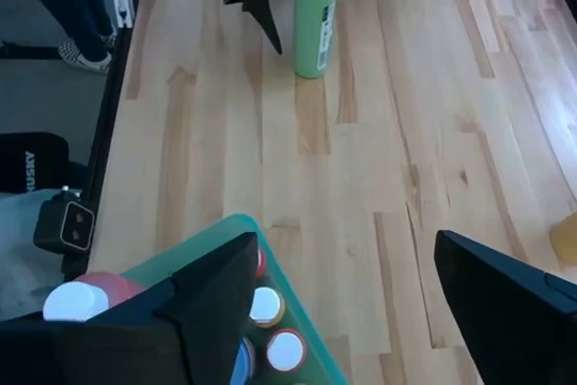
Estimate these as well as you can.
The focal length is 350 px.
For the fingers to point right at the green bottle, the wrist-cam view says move up.
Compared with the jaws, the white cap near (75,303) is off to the left.
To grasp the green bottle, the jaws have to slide left.
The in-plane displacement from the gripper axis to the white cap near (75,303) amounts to 15.8 cm to the left and 8.0 cm down.
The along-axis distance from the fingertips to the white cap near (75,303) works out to 7.2 cm.
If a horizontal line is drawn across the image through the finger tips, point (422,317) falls below it.
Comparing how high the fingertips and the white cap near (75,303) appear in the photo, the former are higher.
